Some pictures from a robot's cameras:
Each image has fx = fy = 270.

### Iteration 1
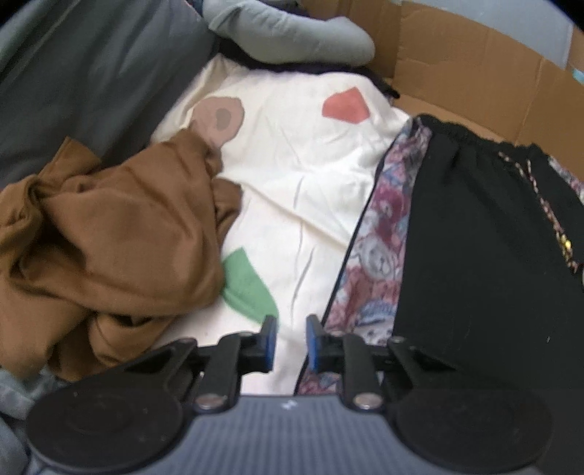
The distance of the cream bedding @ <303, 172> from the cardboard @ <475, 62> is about 42.8 centimetres.
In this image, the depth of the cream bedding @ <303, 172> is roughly 26.3 centimetres.
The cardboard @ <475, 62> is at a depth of 31.3 centimetres.

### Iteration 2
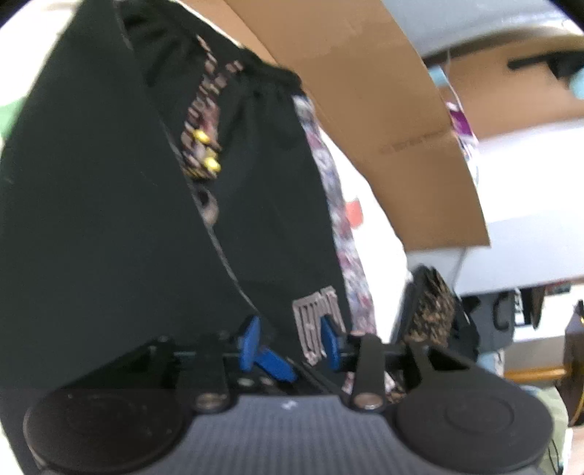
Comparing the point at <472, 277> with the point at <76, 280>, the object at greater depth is the point at <472, 277>.
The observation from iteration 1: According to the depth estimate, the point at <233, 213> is 23.2 centimetres from the camera.
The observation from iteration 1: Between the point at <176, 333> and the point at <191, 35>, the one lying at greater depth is the point at <191, 35>.
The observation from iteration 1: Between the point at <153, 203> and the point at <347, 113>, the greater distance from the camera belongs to the point at <347, 113>.
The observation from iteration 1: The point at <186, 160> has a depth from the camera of 24.4 centimetres.
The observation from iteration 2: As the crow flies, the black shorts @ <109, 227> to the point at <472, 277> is 61.1 centimetres.
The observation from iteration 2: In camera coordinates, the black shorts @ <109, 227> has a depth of 15.2 centimetres.
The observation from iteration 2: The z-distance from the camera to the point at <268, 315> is 24.2 centimetres.
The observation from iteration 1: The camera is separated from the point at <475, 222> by 21.7 centimetres.
